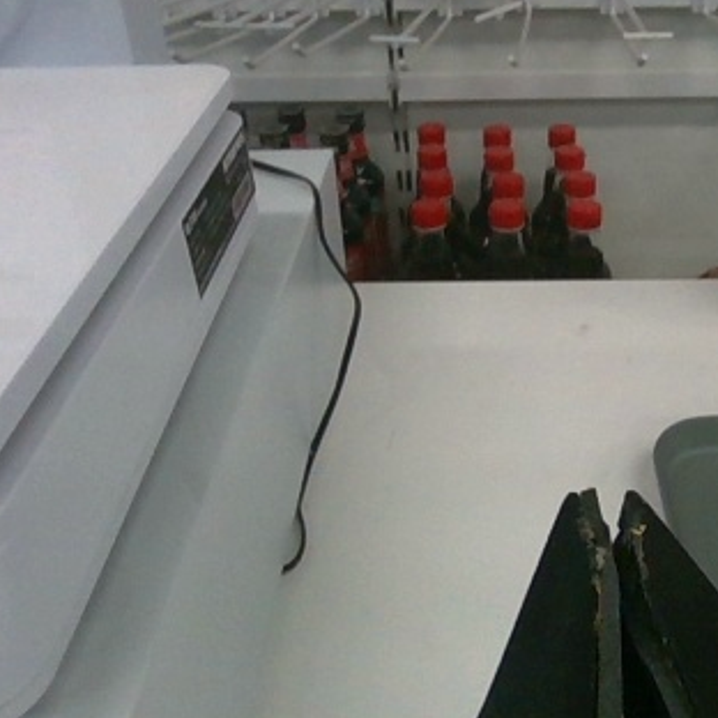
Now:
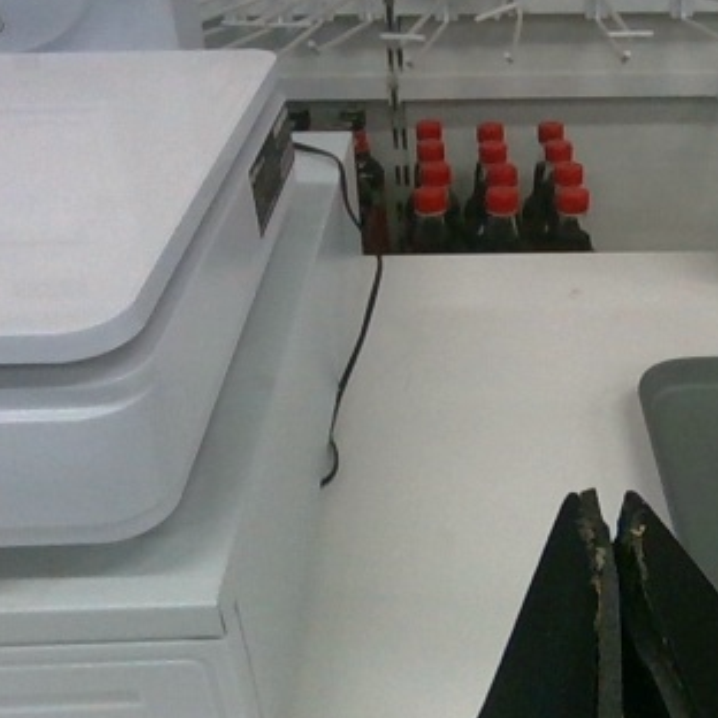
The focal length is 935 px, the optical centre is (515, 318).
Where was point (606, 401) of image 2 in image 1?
[617, 463]
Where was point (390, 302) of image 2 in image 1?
[374, 342]
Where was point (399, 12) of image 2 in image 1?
[398, 7]
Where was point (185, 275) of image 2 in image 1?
[73, 376]
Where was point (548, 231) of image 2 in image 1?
[558, 244]
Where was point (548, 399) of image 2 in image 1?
[551, 460]
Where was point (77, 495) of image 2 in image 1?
out of view
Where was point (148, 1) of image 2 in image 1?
[97, 5]
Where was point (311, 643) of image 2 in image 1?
out of view
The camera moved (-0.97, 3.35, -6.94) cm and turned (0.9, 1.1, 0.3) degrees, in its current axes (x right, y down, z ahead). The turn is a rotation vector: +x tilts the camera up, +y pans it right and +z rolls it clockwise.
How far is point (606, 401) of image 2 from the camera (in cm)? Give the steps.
Match in image 1: (617, 463)
Lens distortion: small
Without the rotation = (617, 463) rotated by (-0.9, -1.1, -0.3) degrees = (600, 477)
Parallax in y = 477 − 401 = 76 px
Pixels from centre = 477 − 318 = 159 px
Depth = (focal length × move down − pixels from centre × move ahead) / parallax = (935 × 3.35 − 159 × (-6.94)) / 76 = (3132.25 − (-1103.46)) / 76 = 4235.71 / 76 = 55.7 cm
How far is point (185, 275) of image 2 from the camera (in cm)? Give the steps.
Match in image 1: (73, 376)
Lens distortion: small
Without the rotation = (73, 376) rotated by (-0.9, -1.1, -0.3) degrees = (51, 394)
Parallax in x = 51 − 185 = -134 px
Pixels from centre = 51 − 515 = -464 px
Depth = (focal length × move right − pixels from centre × move ahead) / parallax = (935 × (-0.97) − (-464) × (-6.94)) / (-134) = (-906.95 − 3220.16) / (-134) = -4127.11 / (-134) = 30.8 cm
